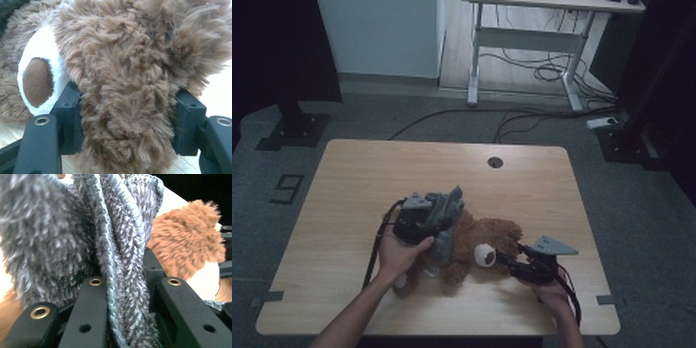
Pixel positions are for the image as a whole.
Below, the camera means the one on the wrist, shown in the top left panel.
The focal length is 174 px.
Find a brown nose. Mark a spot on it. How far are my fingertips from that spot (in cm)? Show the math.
Where the fingertips would meet: pixel (121, 91), depth ≈ 11.2 cm
Brown nose: pixel (38, 76), depth ≈ 9.4 cm
Ahead = object depth - fingertip depth = 9.4 - 11.2 = -1.8 cm
Right of the fingertips ≈ -4.7 cm
Down from the fingertips ≈ -0.9 cm
Straight-line distance = √(ahead² + right² + down²) = √((-1.8)² + (-4.7)² + (-0.9)²) = 5.1 cm
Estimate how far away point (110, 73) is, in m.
0.076
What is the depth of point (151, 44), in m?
0.074
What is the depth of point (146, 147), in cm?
7.7
